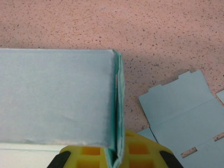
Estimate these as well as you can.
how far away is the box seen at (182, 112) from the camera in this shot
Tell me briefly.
That's 7.1 inches.

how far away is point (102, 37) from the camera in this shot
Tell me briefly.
That's 9.5 inches.

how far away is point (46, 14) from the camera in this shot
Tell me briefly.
That's 10.9 inches.

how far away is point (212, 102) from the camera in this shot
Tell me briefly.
That's 7.2 inches.

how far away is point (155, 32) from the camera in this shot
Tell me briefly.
That's 9.4 inches.

